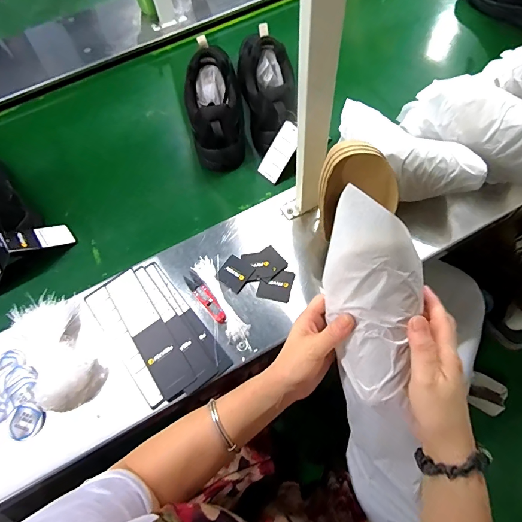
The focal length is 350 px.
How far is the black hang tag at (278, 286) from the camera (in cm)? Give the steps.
Endpoints: (259, 281), (291, 289)
Physical size ≈ 5.2 cm
Size in the image = sqrt((291 - 259)^2 + (289 - 281)^2) = 33 px
Distance from the camera = focal length * physical size / size in the image = 350 * 5.2 / 33 = 55.2 cm
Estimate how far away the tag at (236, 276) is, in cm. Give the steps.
Endpoints: (247, 262), (226, 287)
Physical size ≈ 5.2 cm
Size in the image = sqrt((247 - 226)^2 + (287 - 262)^2) = 33 px
Distance from the camera = focal length * physical size / size in the image = 350 * 5.2 / 33 = 55.2 cm
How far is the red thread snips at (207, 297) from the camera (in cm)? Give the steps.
Endpoints: (184, 275), (223, 323)
Physical size ≈ 9.8 cm
Size in the image = sqrt((223 - 184)^2 + (323 - 275)^2) = 62 px
Distance from the camera = focal length * physical size / size in the image = 350 * 9.8 / 62 = 55.3 cm
